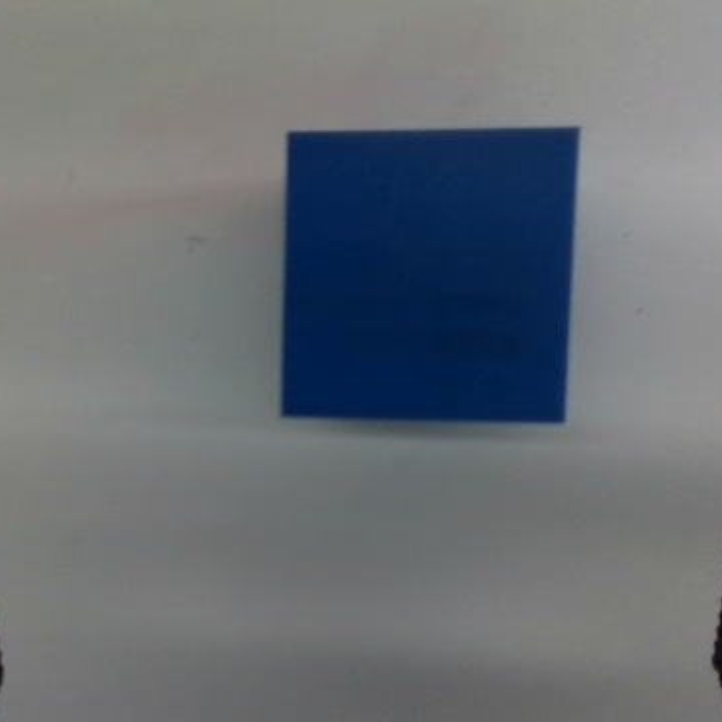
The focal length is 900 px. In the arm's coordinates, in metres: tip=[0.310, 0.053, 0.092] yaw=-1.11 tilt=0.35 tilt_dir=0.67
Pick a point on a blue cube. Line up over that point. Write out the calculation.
Blue cube: pixel (430, 231)
Spot straight below the gripper: (384, 499)
Gap right in the picture ≈ 0.009 m
Gap up in the picture ≈ 0.055 m
Picture right, in the arm's axes = (cos(yaw), sin(yaw)) = (cos(-1.11), sin(-1.11)) = (0.445, -0.896)
Picture up, in the arm's axes = (-sin(yaw), cos(yaw)) = (0.896, 0.445)
Move = gap right · picture right + gap up · picture up = 0.009 · (0.445, -0.896) + 0.055 · (0.896, 0.445) = (0.053, 0.016) m
Goal = tip + move = (0.310, 0.053) + (0.053, 0.016) = (0.363, 0.069) m
Length of the move = √(0.053² + 0.016²) = 0.055 m
Already lined up (within 0.02 m)? 0.055 ≥ 0.02, so no
